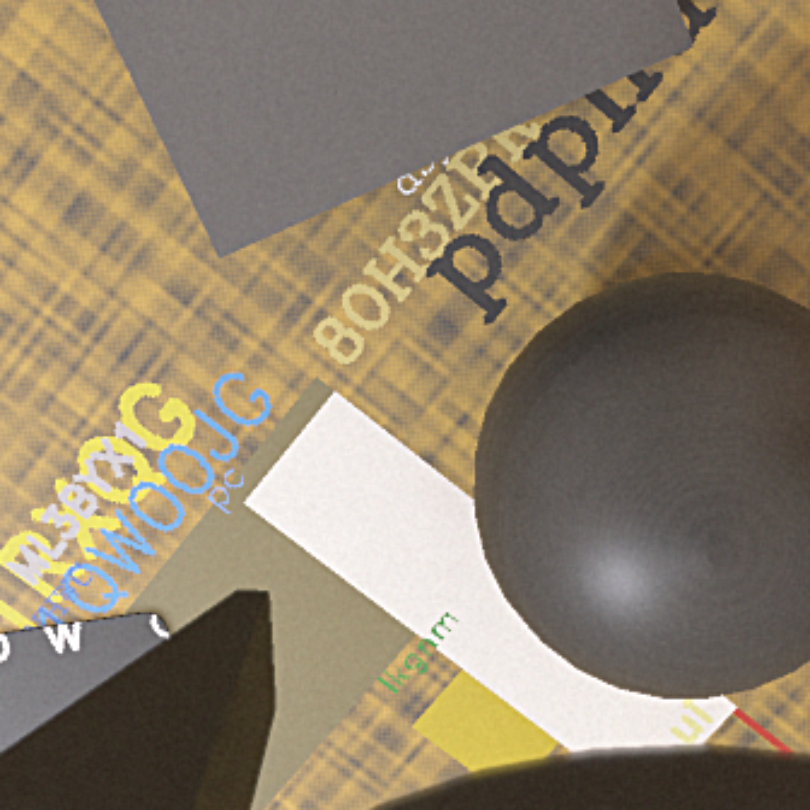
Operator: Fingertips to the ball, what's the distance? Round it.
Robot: Approximately 4cm.
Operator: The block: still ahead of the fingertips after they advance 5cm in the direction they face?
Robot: Yes.
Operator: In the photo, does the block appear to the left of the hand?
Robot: Yes.
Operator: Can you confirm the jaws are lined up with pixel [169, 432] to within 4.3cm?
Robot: No.
